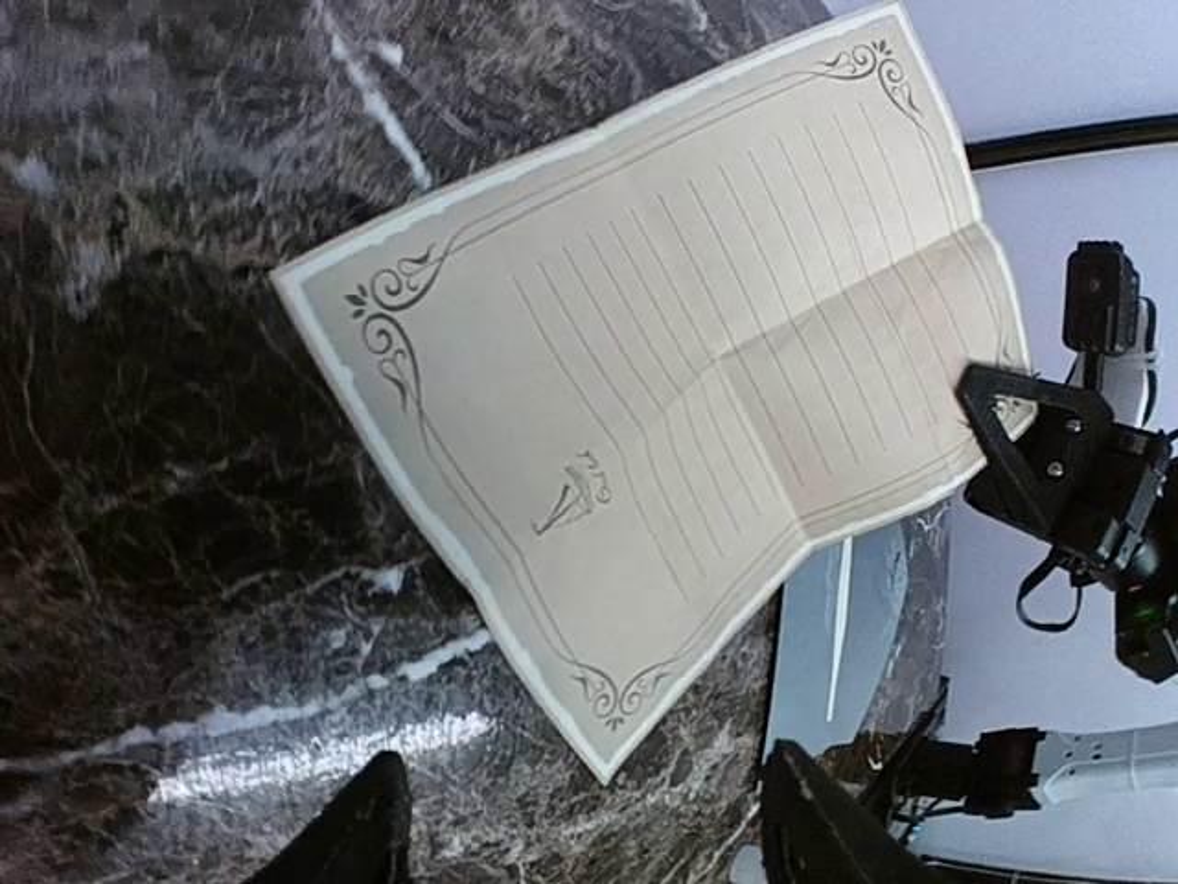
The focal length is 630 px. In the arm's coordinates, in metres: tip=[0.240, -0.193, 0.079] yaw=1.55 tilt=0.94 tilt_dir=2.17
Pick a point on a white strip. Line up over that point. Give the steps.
White strip: at (843, 590)
Going straight down, the gripper lands at: (372, 687)
Gap right in the picture ~ 0.306 m
Gap up in the picture ~ -0.020 m, ignoring height (the point only appears above the landing spot because of the viewpoint)
Picture right, in the arm's axes = (cos(yaw), sin(yaw)) = (cos(1.55), sin(1.55)) = (0.021, 1.000)
Picture up, in the arm's axes = (-sin(yaw), cos(yaw)) = (-1.000, 0.021)
Move = gap right * picture right + gap up * picture up = 0.306 * (0.021, 1.000) + (-0.020) * (-1.000, 0.021) = (0.026, 0.306) m
Goal = tip + move = (0.240, -0.193) + (0.026, 0.306) = (0.266, 0.113) m
Length of the move = sqrt(0.026**2 + 0.306**2) = 0.307 m
Lined up already (within 0.02 m)? 0.307 >= 0.02, so no
